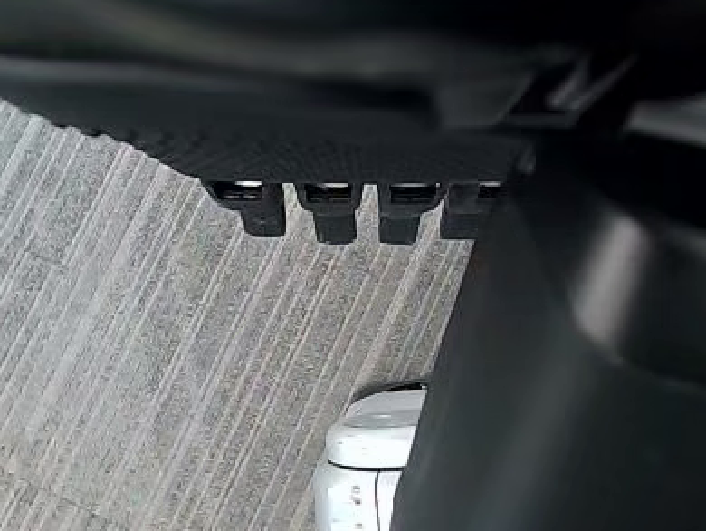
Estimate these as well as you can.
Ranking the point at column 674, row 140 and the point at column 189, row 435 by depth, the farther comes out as the point at column 189, row 435.
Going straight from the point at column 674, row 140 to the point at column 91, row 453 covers 0.67 m.
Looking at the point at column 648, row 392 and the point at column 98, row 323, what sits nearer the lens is the point at column 648, row 392.
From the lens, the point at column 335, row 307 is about 0.63 m away.
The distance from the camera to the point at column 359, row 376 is 0.61 m.
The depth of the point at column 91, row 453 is 0.59 m.
